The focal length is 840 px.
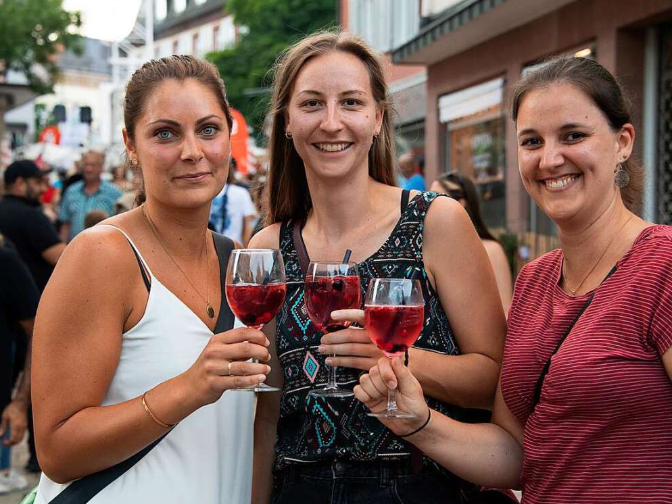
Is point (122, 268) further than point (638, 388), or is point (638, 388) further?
point (122, 268)

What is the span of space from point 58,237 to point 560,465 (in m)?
5.98

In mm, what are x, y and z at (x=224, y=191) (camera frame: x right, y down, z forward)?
(-1209, -654, 9054)

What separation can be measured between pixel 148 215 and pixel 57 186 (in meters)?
19.2

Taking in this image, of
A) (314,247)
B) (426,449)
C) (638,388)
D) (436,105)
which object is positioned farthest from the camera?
(436,105)

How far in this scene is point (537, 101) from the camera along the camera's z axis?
2.38 metres

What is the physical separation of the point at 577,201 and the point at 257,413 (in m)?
1.29

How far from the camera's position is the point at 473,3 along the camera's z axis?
11527 millimetres

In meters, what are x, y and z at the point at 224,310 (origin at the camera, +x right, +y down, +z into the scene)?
(-0.35, 0.18, 2.61)

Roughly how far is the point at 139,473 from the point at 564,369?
1.21 m

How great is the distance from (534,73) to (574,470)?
3.69 ft

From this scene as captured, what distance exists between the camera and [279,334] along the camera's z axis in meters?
2.74

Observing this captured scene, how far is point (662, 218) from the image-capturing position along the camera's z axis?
31.2ft

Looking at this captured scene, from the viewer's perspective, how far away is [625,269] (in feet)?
7.09

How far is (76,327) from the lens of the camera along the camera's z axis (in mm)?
2286

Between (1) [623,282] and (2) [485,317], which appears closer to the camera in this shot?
(1) [623,282]

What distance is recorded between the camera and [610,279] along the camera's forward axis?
2.19 m

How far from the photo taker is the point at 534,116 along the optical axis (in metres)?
2.37

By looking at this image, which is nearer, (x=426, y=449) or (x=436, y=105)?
(x=426, y=449)

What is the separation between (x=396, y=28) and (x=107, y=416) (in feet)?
58.1

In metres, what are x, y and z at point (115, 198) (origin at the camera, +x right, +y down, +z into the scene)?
(-2.42, -0.58, 9.20)

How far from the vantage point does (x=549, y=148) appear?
2.33 meters

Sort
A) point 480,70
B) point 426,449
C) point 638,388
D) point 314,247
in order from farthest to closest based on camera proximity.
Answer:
1. point 480,70
2. point 314,247
3. point 426,449
4. point 638,388
